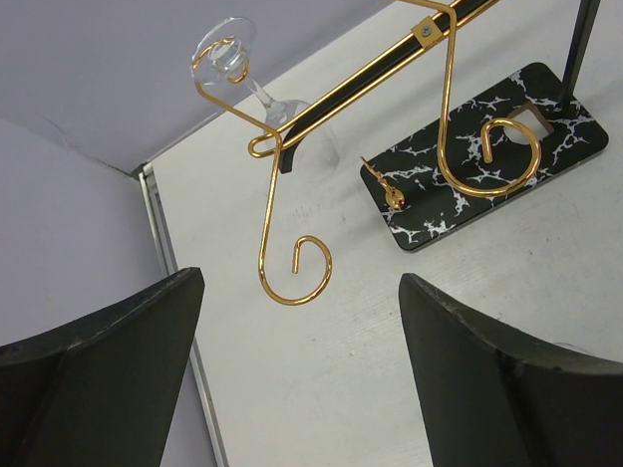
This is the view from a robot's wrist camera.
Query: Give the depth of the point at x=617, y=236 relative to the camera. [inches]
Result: 16.6 inches
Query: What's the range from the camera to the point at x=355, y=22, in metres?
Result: 0.625 metres
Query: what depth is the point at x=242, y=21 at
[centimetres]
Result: 55.7 centimetres
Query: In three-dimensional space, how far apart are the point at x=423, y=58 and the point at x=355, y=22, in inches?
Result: 5.5 inches
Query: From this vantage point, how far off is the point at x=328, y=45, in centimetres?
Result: 63.4 centimetres
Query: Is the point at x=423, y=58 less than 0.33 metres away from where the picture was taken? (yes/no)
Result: No
